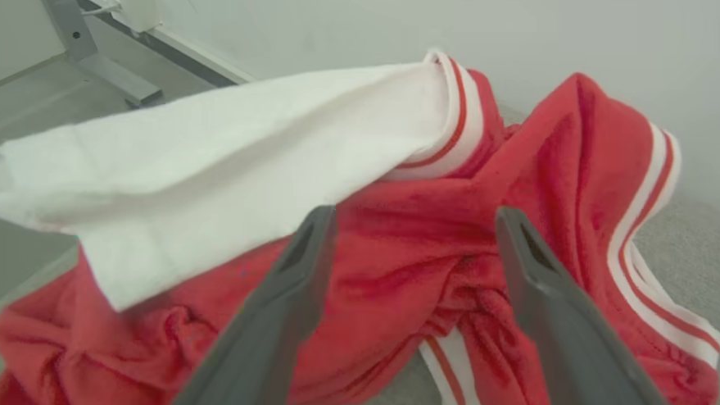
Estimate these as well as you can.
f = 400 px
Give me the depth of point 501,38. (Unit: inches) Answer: About 15.4 in from the camera.
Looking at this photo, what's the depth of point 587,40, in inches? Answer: Its depth is about 13.6 in.
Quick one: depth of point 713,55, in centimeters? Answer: I'd estimate 29.5 cm.
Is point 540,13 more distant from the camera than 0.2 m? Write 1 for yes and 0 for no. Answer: 1
